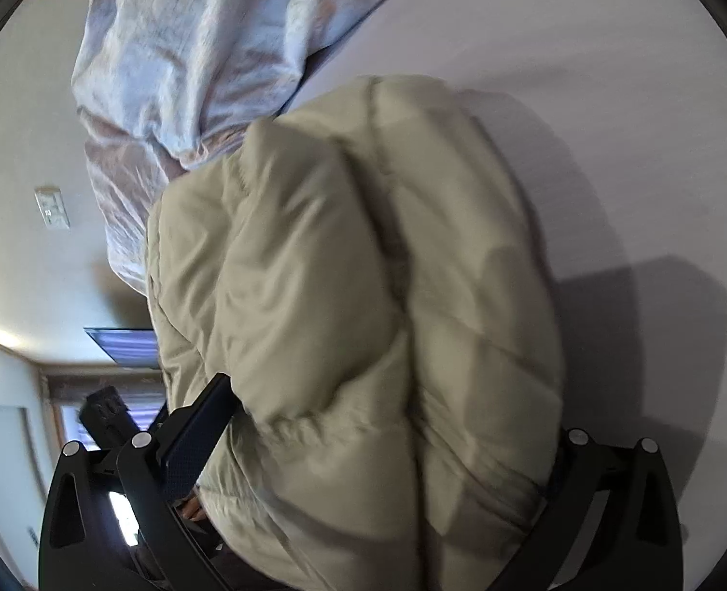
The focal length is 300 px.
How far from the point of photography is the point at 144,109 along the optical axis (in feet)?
0.78

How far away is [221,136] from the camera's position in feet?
0.93

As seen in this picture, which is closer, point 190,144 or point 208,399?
point 208,399

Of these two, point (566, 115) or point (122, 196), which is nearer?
point (566, 115)

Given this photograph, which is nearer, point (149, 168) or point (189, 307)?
point (189, 307)

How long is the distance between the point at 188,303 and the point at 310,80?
0.808 ft

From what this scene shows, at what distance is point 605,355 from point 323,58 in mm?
312

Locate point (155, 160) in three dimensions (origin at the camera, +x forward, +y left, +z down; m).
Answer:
(0.329, 0.311, -0.202)

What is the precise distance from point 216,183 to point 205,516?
0.32m

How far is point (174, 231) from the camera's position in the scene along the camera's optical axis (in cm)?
11.6

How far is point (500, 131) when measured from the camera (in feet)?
0.33

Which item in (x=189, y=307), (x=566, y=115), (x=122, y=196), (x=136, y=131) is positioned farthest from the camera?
(x=122, y=196)

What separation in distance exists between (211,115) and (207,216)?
24.7cm

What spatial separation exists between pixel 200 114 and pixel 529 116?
1.044 feet

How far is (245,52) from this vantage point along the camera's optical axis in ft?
0.62

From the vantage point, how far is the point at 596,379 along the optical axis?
73mm

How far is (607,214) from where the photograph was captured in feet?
0.23

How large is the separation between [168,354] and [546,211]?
17.4 centimetres

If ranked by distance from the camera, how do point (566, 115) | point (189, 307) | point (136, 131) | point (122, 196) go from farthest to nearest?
point (122, 196), point (136, 131), point (189, 307), point (566, 115)

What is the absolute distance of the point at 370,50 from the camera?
165 mm

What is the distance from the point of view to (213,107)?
248 millimetres

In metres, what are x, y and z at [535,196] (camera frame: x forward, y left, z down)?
(0.092, -0.063, -0.036)

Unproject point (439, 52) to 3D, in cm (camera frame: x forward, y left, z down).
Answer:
(11.8, -4.2, -13.3)
